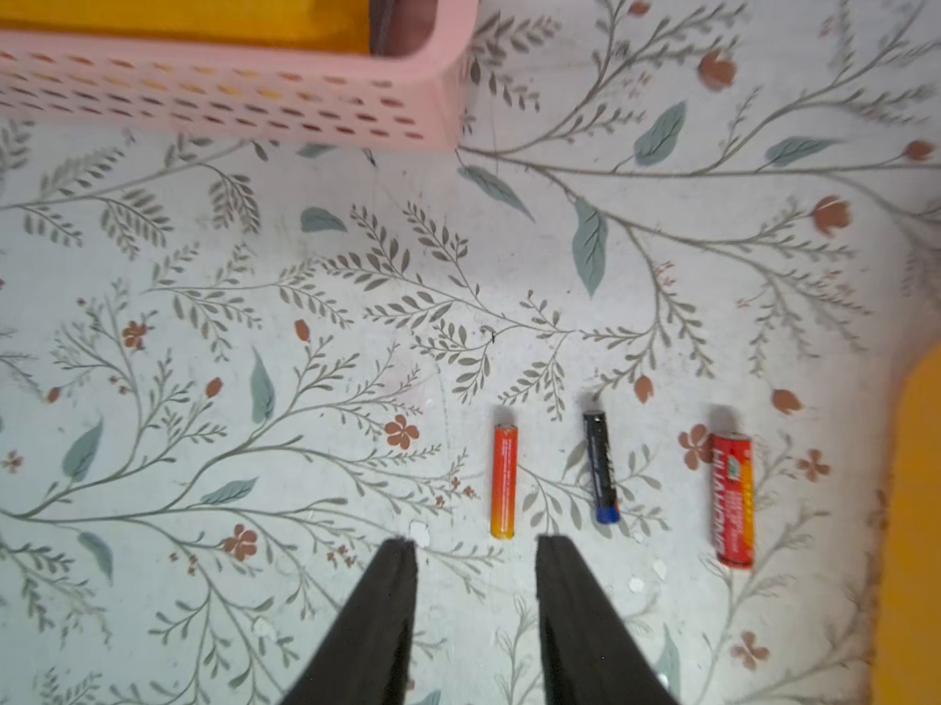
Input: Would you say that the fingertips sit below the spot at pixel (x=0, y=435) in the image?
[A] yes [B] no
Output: [A]
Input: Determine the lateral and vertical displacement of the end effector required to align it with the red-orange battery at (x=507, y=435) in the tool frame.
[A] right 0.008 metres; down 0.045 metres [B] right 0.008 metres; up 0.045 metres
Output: [A]
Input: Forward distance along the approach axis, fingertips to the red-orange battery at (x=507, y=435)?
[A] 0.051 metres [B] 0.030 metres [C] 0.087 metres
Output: [C]
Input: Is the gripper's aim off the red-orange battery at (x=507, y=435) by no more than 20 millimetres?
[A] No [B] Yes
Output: [A]
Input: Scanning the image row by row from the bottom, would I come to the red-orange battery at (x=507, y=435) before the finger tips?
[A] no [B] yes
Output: [A]
